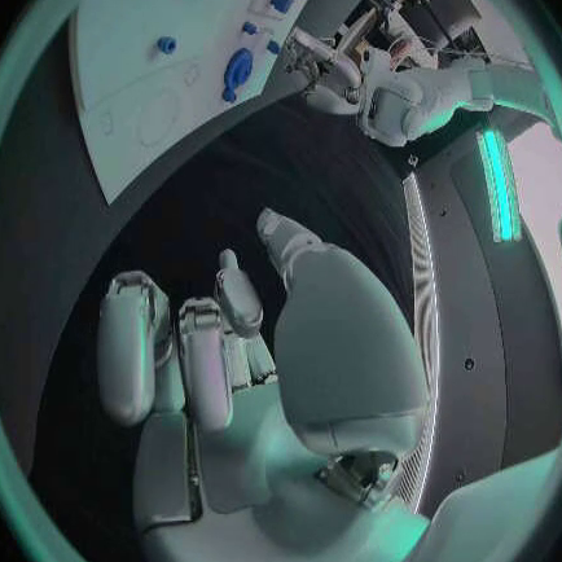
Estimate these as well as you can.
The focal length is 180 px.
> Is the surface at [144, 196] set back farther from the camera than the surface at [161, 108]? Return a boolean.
True
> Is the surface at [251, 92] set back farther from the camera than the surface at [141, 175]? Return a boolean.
True
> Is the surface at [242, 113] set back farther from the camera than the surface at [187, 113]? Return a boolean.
True
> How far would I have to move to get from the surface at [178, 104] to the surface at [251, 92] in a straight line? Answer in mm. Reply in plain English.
Close to 222 millimeters.
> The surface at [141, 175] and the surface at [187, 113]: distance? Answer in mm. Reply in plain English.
roughly 96 millimeters
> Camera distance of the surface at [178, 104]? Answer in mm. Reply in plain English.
The surface at [178, 104] sits about 155 millimeters away.
